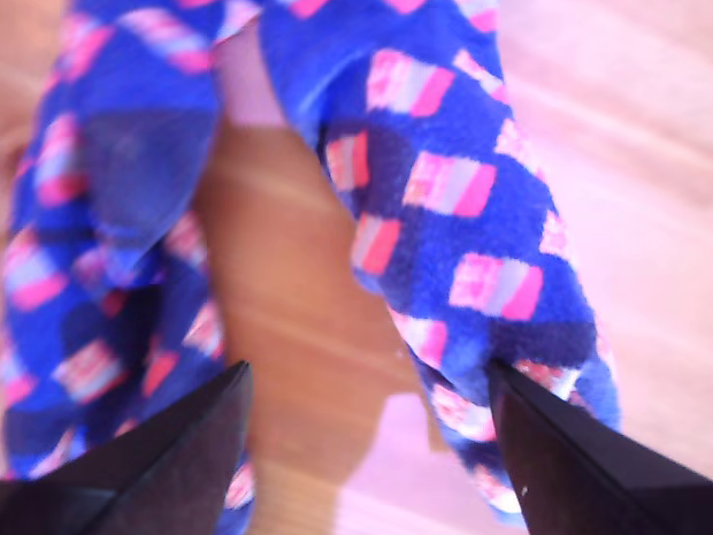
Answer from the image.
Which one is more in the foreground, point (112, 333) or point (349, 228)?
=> point (112, 333)
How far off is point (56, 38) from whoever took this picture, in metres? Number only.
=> 0.175
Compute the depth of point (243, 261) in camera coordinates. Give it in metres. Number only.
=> 0.183
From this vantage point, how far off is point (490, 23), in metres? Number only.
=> 0.159
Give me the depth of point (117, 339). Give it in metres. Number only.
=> 0.154
